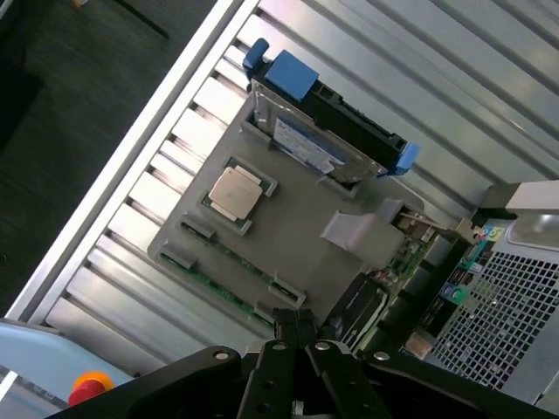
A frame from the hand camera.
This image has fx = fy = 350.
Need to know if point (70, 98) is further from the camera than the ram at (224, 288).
Yes.
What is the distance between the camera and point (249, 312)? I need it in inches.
13.2 inches.
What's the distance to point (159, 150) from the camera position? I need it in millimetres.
360 millimetres.
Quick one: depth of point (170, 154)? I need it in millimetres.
359 millimetres.
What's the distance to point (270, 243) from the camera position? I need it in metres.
0.356 metres.
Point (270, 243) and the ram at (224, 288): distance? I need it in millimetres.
66 millimetres.
